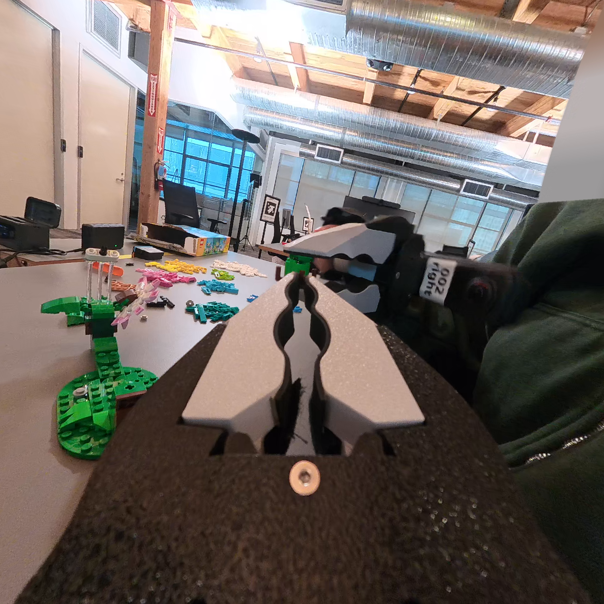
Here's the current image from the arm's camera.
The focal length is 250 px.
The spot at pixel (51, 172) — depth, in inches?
135.2 inches.
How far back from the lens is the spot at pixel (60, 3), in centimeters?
298.6 centimeters.
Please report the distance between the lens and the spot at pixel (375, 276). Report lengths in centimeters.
22.6 centimeters.
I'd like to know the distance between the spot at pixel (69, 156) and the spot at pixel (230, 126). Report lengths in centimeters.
267.1 centimeters.
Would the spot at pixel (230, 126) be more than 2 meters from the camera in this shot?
Yep.
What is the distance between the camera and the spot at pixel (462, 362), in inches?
13.5 inches.
